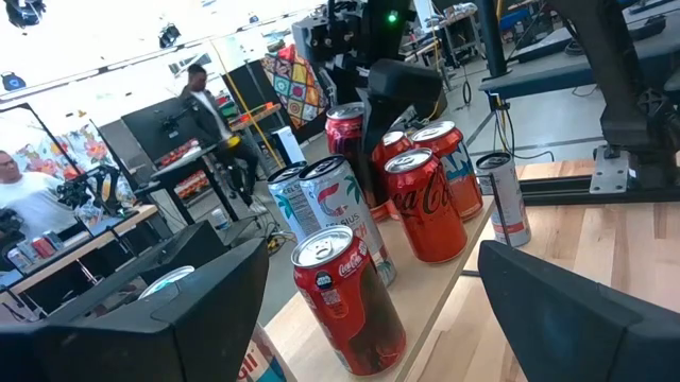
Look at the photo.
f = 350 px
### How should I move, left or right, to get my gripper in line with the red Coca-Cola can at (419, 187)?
right

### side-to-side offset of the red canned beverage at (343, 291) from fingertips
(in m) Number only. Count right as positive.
-0.010

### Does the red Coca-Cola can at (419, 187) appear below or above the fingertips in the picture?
above

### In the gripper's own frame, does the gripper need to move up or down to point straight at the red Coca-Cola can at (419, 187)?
down

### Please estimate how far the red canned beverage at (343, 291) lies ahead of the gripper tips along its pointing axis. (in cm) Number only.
12.1

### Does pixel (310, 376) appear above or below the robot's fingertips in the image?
below

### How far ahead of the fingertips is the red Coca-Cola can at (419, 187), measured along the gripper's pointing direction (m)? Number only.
0.237

